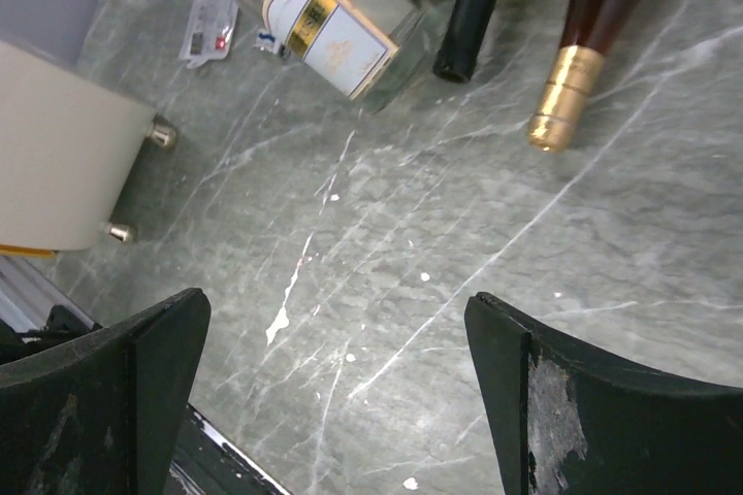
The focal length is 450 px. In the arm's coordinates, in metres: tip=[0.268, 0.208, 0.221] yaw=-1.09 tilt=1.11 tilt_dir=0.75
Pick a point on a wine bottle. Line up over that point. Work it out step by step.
Wine bottle: at (581, 56)
Going straight down, the gripper lands at: (482, 314)
Gap right in the image ~ 0.081 m
Gap up in the image ~ 0.158 m
Image right, in the arm's axes = (cos(yaw), sin(yaw)) = (cos(-1.09), sin(-1.09)) = (0.462, -0.887)
Image up, in the arm's axes = (-sin(yaw), cos(yaw)) = (0.887, 0.462)
Move = gap right * image right + gap up * image up = 0.081 * (0.462, -0.887) + 0.158 * (0.887, 0.462) = (0.178, 0.001) m
New position = tip + move = (0.268, 0.208) + (0.178, 0.001) = (0.446, 0.209) m
Length of the move = sqrt(0.178**2 + 0.001**2) = 0.178 m
Already lined up (within 0.02 m)? 0.178 >= 0.02, so no
